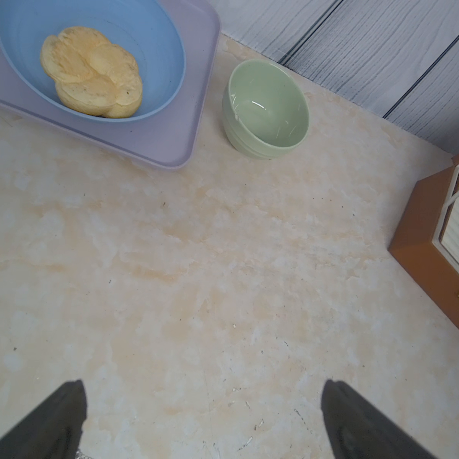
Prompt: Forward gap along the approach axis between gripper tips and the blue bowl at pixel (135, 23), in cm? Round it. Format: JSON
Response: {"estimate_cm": 34}

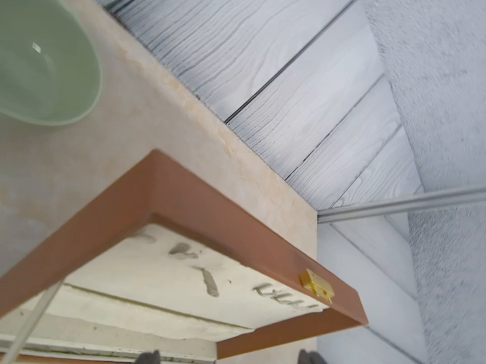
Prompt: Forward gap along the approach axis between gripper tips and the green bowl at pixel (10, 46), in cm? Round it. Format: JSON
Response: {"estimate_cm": 20}

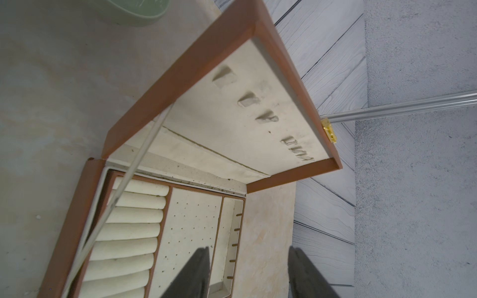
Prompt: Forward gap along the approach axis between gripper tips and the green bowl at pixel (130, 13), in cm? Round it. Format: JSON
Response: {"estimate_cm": 14}

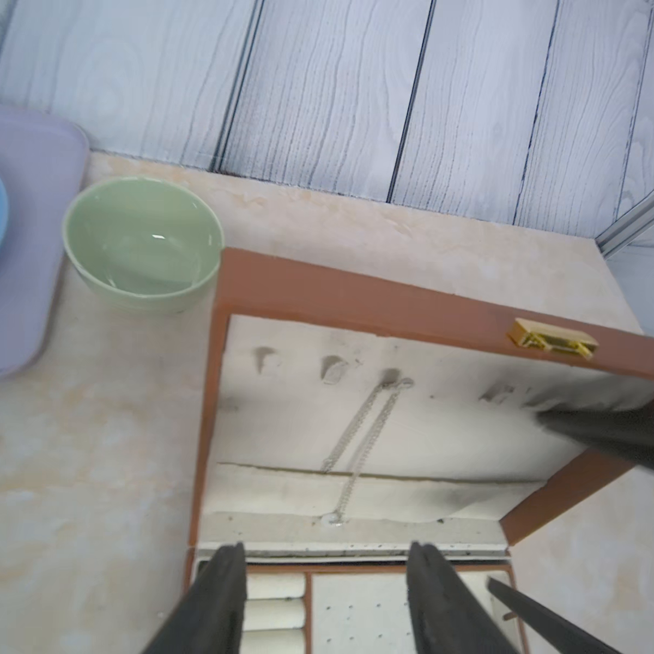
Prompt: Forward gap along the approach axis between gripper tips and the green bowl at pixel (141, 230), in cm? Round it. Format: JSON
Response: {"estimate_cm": 26}

